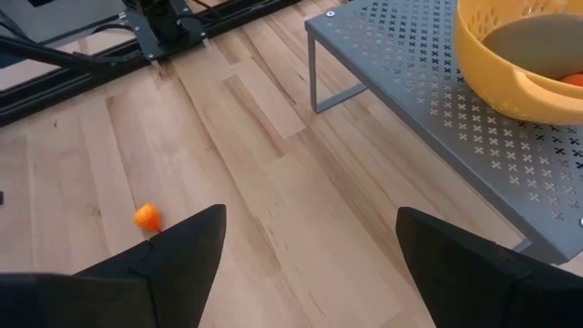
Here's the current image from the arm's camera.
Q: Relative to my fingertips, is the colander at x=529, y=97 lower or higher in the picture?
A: higher
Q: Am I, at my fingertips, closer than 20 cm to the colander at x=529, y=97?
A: yes
